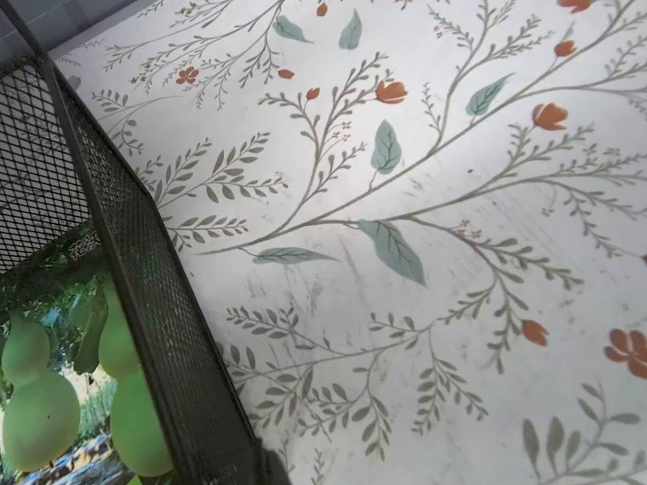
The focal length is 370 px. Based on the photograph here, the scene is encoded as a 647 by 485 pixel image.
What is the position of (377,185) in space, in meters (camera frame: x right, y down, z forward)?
(0.025, -0.027, 0.202)

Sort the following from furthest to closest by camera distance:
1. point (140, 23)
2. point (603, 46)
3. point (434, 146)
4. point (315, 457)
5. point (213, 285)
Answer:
point (140, 23) > point (603, 46) > point (434, 146) > point (213, 285) > point (315, 457)

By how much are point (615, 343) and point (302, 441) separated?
12.8cm

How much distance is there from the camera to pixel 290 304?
0.583 feet

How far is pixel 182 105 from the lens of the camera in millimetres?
226

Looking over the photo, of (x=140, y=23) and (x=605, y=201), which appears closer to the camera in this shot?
(x=605, y=201)

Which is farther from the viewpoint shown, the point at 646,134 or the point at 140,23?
the point at 140,23

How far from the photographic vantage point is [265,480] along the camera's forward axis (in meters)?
0.080

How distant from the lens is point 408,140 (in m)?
0.212

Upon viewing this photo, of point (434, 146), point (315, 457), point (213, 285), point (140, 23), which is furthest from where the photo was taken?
point (140, 23)

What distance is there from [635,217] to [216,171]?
19.2 centimetres

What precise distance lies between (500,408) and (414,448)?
1.43 inches

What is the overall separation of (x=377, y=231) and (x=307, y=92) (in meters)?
0.092

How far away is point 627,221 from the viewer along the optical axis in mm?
194

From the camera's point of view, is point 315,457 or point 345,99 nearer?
point 315,457

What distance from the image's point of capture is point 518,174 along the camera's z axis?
20.3cm

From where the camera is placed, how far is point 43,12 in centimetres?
26.4

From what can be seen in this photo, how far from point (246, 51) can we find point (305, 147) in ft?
0.275

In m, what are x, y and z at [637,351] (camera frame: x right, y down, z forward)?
(0.116, 0.040, 0.173)

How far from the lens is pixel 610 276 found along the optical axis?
0.184 m

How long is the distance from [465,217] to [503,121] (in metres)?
0.055

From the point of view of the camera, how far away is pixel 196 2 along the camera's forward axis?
262 millimetres

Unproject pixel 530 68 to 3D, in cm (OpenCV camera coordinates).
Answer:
(10.3, -8.4, 22.8)
